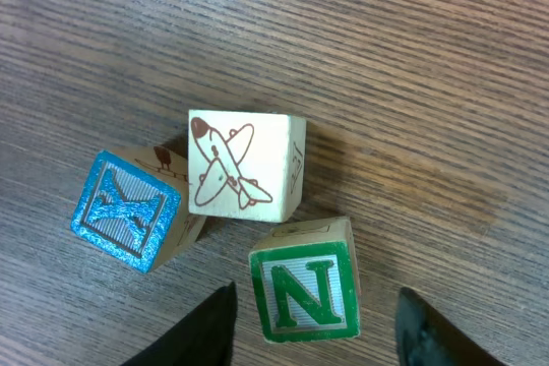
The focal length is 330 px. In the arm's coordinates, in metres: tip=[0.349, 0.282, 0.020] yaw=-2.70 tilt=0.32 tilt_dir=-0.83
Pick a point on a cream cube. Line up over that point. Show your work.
Cream cube: at (245, 145)
Where the gripper would land: (315, 302)
Gap right in the image ≈ -0.020 m
Gap up in the image ≈ 0.045 m
Image right, in the arm's axes = (cos(yaw), sin(yaw)) = (cos(-2.70), sin(-2.70)) = (-0.904, -0.427)
Image up, in the arm's axes = (-sin(yaw), cos(yaw)) = (0.427, -0.904)
Move = gap right × image right + gap up × image up = -0.020 × (-0.904, -0.427) + 0.045 × (0.427, -0.904) = (0.037, -0.032) m
Goal = tip + move = (0.349, 0.282) + (0.037, -0.032) = (0.386, 0.250) m
Distance to move = √(0.037² + (-0.032)²) = 0.049 m
Lined up to begin with (within 0.02 m)? 0.049 ≥ 0.02, so no
